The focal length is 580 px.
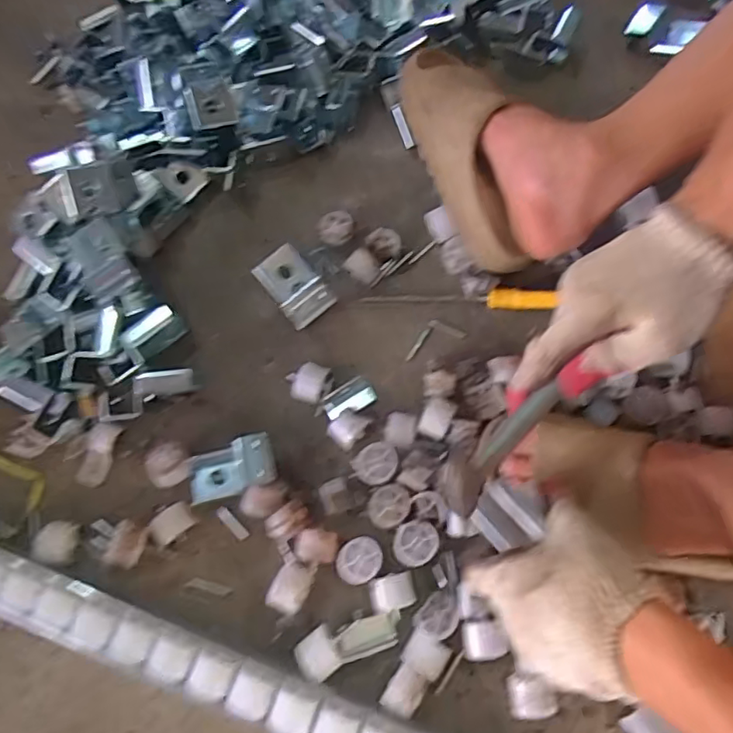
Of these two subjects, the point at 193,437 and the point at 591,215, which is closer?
the point at 591,215

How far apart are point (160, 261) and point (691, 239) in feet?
1.692

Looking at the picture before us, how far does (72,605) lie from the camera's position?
0.514 meters

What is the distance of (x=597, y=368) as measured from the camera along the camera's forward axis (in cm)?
34.4

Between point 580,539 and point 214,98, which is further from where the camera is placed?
point 214,98

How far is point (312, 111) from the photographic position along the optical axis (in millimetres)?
624

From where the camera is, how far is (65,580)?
52.7 cm

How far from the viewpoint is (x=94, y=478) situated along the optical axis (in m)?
0.573

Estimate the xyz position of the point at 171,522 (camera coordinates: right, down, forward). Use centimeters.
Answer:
(-17.5, 13.8, 55.0)

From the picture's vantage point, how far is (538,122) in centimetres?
49.1

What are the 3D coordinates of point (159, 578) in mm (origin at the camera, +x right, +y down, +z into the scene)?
(-184, 187, 551)

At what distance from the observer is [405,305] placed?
0.588 meters

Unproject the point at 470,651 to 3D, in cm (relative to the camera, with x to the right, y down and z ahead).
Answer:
(8.6, 22.9, 48.7)

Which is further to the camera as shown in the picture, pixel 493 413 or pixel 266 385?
pixel 266 385

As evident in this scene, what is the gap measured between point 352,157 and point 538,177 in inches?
9.27

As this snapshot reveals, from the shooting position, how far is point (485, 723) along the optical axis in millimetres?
497

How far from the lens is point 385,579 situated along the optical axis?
508 mm

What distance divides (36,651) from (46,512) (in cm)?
11.6

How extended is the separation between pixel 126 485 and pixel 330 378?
216 millimetres

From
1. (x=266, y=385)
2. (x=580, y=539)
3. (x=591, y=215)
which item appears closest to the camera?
(x=580, y=539)

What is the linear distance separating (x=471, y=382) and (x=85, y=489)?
0.375 meters

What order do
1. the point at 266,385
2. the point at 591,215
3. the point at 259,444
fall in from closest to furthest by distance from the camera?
1. the point at 591,215
2. the point at 259,444
3. the point at 266,385

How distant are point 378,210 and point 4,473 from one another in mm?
453
